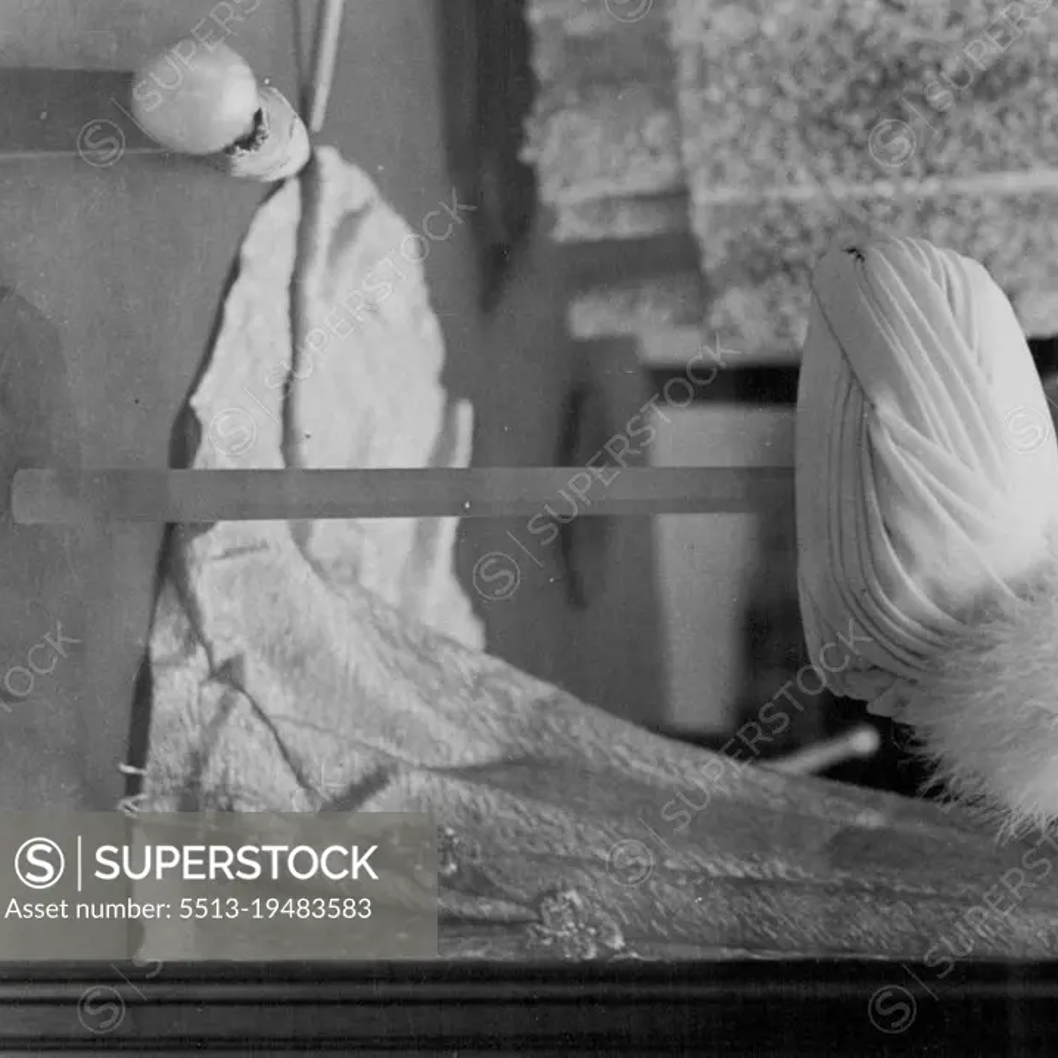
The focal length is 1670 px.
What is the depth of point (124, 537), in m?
0.852
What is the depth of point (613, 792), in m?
0.829
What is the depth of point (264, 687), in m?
0.838
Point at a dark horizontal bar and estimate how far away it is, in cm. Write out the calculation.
Location: (391, 491)
Edges: (11, 497), (790, 485)
Span in the image = √((790 - 11)² + (497 - 485)²) = 779 px
Real span ≈ 38.7 cm
Distance = focal length · real span / span in the image = 1670 · 38.7 / 779 = 83.0 cm
